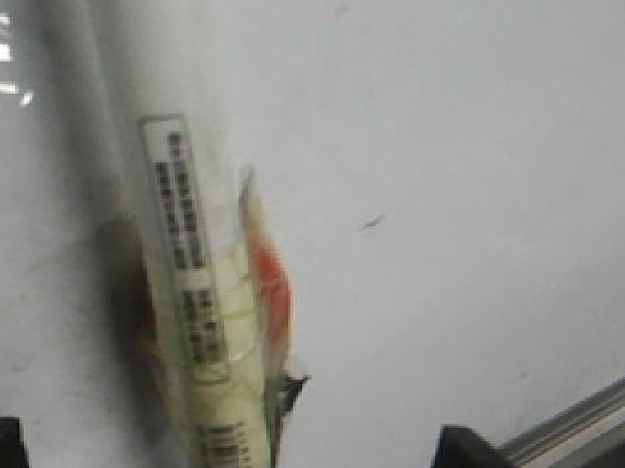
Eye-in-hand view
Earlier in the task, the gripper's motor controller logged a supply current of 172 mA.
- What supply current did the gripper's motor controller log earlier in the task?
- The motor controller logged a supply current of 172 mA.
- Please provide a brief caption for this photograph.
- Close-up of a labelled cylindrical object
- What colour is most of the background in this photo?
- Most of the background is light grey.
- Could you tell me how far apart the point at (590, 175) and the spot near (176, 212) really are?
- 14.0 centimetres
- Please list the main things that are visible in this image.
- Cylindrical object with printed label, reddish item, flat surface, metallic strip
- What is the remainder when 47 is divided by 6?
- Five
